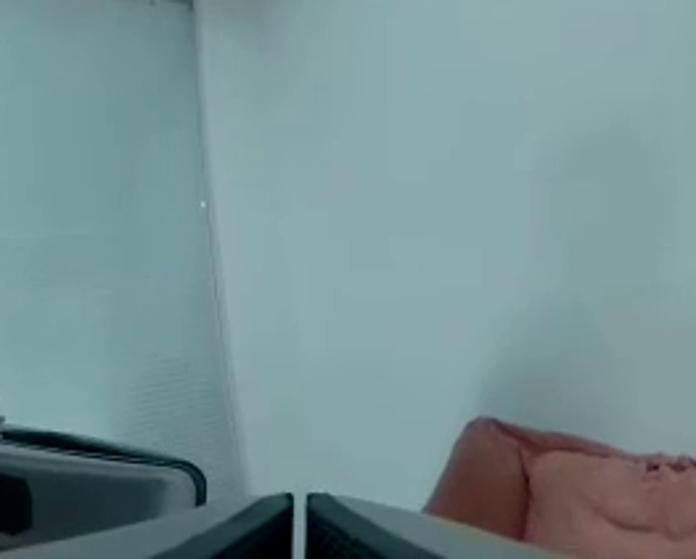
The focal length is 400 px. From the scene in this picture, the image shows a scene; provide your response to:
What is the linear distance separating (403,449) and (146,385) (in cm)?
83.7

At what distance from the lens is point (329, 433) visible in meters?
1.323

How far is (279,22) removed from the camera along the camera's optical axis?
1.467 m

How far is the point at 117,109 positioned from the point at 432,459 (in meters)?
1.499

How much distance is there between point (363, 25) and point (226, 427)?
1.409m

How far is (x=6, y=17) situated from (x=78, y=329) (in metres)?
1.153

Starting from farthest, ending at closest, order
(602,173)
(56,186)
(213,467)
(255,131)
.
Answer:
1. (255,131)
2. (213,467)
3. (56,186)
4. (602,173)

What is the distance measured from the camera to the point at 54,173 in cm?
106.4

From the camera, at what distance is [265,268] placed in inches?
58.47

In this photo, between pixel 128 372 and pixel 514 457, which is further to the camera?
pixel 128 372

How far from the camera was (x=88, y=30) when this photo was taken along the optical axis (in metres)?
1.157

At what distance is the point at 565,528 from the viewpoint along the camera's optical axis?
19.33 inches

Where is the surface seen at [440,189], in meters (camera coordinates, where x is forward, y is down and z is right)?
(0.951, -0.217, 0.224)

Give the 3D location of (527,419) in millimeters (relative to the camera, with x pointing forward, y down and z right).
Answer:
(787, 292, 386)

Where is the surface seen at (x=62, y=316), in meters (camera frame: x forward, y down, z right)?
(1.042, 0.106, -0.875)

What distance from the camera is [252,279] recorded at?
1446 mm

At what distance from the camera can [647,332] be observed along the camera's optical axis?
619 mm

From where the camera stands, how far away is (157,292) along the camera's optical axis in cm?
123.9

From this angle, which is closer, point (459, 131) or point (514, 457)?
point (514, 457)

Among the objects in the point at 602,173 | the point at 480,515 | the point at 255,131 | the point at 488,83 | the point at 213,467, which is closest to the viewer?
the point at 480,515

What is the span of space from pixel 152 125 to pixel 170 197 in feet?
0.903

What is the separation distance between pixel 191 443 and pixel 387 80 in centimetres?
130.9

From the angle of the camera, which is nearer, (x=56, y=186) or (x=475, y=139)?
(x=475, y=139)
